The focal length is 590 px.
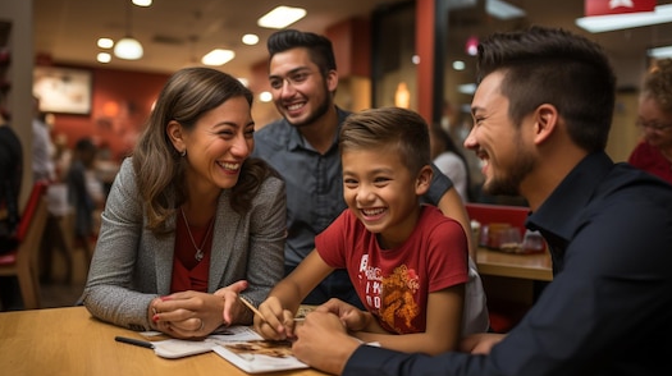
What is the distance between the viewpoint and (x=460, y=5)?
20.6 ft

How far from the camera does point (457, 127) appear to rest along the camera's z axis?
6.57m

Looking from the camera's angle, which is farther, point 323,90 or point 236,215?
point 323,90

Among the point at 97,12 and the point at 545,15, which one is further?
the point at 97,12

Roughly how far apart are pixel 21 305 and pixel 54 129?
10.1 metres

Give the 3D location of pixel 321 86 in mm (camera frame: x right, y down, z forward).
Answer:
(-58, -424, 2469)

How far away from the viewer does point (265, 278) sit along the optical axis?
68.9 inches

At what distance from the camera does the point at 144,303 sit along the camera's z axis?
143 cm

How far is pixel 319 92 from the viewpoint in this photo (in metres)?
2.45

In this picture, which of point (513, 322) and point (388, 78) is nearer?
point (513, 322)

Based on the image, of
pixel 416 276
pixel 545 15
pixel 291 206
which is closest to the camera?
pixel 416 276

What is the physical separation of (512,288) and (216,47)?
7201 mm

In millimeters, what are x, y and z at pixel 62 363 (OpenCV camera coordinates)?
(-544, 350, 1184)

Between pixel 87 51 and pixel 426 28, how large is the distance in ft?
25.7

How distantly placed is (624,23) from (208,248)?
4.66 metres

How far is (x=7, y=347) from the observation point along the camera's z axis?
1.29 metres

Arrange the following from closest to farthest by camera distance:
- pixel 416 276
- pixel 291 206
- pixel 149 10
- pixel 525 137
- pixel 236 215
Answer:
pixel 525 137 < pixel 416 276 < pixel 236 215 < pixel 291 206 < pixel 149 10

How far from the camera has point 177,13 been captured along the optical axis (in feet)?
26.2

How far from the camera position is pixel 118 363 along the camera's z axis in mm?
1185

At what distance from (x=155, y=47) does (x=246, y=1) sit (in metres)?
3.51

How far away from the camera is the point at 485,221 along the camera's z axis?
3639 millimetres

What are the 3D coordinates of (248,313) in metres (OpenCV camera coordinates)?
(-0.23, 0.33, 1.54)

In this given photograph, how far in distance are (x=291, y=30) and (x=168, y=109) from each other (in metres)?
0.92
